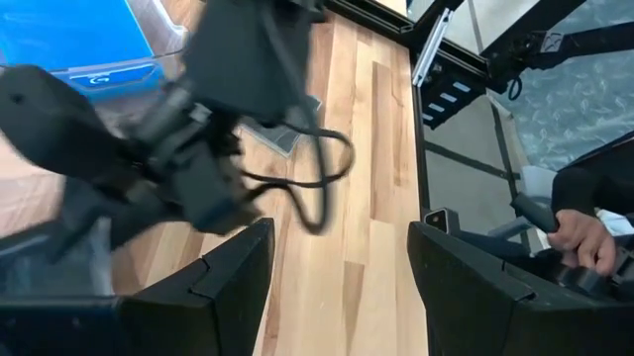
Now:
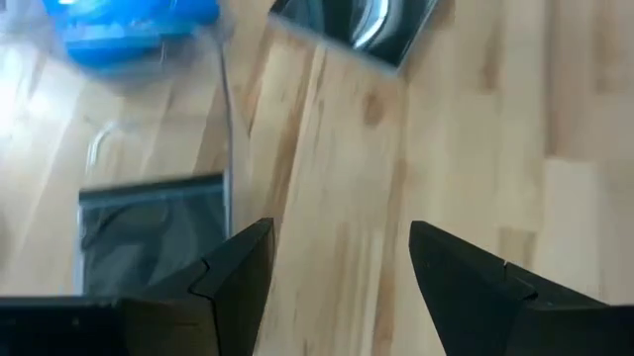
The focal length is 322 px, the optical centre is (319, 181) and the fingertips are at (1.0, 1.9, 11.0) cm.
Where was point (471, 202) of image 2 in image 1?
[329, 244]
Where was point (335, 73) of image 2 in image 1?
[248, 148]
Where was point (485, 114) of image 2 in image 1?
[339, 189]
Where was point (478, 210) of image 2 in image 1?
[333, 249]
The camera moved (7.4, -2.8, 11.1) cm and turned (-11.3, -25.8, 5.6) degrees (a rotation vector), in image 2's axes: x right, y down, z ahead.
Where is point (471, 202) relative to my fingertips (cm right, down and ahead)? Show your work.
Same point in image 1: (329, 244)
Lens distortion: small
Without the rotation = (329, 244) rotated by (11.3, 25.8, -5.6) degrees = (489, 173)
Shift in y = 173 - 202 = -29 px
Pixels from centre = 173 - 181 = -8 px
Depth = (focal length * move down - pixels from centre * move ahead) / shift = (322 * (-2.8) - (-8) * 11.1) / (-29) = (-901.6 - (-88.8)) / (-29) = -812.8 / (-29) = 28.0 cm
Right of the camera = (x - centre x) * depth / focal length = (471 - 319) * 28.0 / 322 = 13.2 cm
Down from the camera = (y - centre y) * depth / focal length = (202 - 181) * 28.0 / 322 = 1.8 cm
From the fingertips = (right, down, depth) - fingertips = (13.2, 1.8, 28.0) - (1.0, 1.9, 11.0) = (12.2, -0.1, 17.0) cm
Between the fingers? no
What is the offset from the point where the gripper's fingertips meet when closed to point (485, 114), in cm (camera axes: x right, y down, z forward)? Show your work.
Same point in image 1: (339, 189)
Lens distortion: small, but the shift is too small to rely on once the turn is undone
Depth: about 29.8 cm
Right of the camera: about 15.6 cm
Down from the camera: about -6.3 cm
From the fingertips = (right, down, depth) - fingertips = (15.6, -6.3, 29.8) - (1.0, 1.9, 11.0) = (14.6, -8.2, 18.8) cm
Between the fingers? no
